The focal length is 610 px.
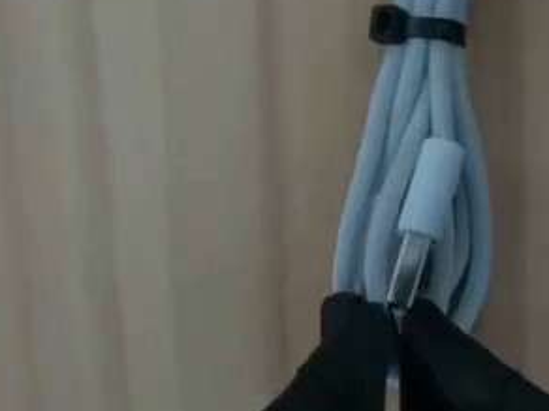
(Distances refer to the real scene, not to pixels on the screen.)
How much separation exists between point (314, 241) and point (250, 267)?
0.56 inches

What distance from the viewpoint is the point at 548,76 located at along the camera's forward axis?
0.382 ft

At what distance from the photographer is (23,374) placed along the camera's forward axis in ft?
0.443

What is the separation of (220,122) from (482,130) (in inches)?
2.09

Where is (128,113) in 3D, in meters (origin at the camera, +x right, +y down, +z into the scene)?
(-0.030, -0.019, 0.132)

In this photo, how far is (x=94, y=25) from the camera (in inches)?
5.25

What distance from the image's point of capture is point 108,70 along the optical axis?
0.435 ft

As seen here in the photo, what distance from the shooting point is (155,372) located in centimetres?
13.0

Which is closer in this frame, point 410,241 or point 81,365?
point 410,241

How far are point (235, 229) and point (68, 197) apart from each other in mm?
37

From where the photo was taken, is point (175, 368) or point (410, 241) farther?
point (175, 368)

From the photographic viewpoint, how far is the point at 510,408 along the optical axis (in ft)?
0.208

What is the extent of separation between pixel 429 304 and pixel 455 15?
53mm

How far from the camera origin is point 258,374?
12.6 cm

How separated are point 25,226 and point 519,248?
0.103m

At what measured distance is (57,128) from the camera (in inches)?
5.30

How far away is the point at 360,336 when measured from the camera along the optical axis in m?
0.085

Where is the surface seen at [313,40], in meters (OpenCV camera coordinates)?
(0.008, -0.034, 0.125)

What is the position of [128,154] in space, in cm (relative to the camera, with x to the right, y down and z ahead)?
(-3.0, -1.0, 13.2)

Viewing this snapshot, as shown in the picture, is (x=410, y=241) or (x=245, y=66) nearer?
(x=410, y=241)

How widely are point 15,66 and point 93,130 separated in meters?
0.022
